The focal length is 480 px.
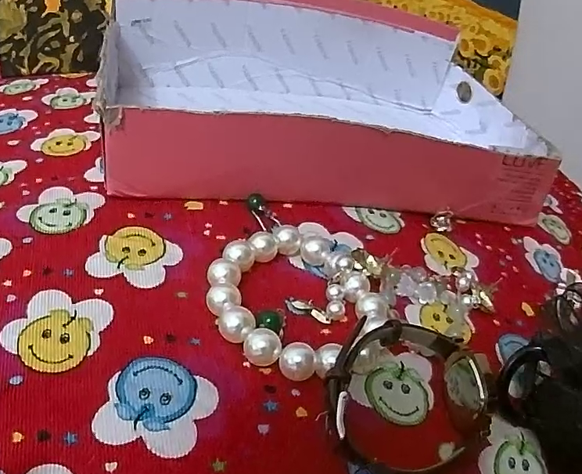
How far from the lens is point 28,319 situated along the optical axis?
0.516 feet

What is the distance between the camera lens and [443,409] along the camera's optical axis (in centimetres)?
17.2

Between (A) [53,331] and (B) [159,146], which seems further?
(B) [159,146]

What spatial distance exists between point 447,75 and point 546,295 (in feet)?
0.744

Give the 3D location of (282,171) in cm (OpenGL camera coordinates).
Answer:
(-0.4, 3.2, -23.9)

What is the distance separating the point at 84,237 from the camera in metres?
0.199

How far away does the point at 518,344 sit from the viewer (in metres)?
0.213

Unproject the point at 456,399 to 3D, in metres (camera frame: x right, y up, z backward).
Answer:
(0.066, -0.056, -0.169)

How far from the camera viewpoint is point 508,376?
175mm

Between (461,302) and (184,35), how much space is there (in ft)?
0.875

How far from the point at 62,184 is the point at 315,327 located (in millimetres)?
146

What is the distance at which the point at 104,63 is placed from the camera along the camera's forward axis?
247 mm

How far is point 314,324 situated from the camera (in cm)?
19.3

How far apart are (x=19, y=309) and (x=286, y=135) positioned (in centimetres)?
14.1

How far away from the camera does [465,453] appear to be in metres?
0.157

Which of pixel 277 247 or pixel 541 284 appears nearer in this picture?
pixel 277 247

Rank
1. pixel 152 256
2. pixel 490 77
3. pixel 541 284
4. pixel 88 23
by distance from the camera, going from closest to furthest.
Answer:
pixel 152 256 → pixel 541 284 → pixel 88 23 → pixel 490 77

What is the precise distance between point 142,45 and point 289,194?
18.3 cm

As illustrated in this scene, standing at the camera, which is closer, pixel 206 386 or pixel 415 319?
pixel 206 386

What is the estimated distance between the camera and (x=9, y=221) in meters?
0.196

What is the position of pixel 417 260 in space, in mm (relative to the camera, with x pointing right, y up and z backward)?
(66, -10, -245)

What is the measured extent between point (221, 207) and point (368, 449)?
137 millimetres

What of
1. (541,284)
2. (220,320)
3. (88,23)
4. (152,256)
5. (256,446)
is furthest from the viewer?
(88,23)
